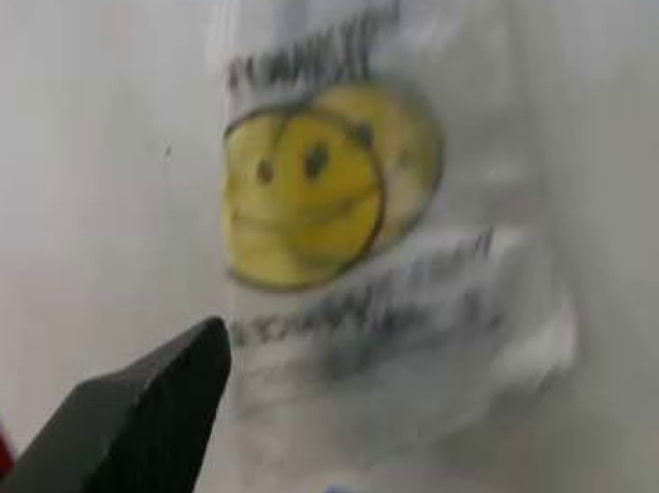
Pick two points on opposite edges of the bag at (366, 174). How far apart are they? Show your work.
Physical size: about 24.7 cm
Edges: (226, 181), (533, 167)
Size in the image = sqrt((533 - 226)^2 + (181 - 167)^2) = 307 px
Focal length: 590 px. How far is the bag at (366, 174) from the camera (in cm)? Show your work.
Distance from the camera = focal length * physical size / size in the image = 590 * 24.7 / 307 = 47.5 cm
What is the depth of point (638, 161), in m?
0.463
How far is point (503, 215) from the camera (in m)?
0.490
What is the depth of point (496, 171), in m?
0.481
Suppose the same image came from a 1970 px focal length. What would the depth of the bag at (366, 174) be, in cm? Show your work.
Distance from the camera = focal length * physical size / size in the image = 1970 * 24.7 / 307 = 158.5 cm
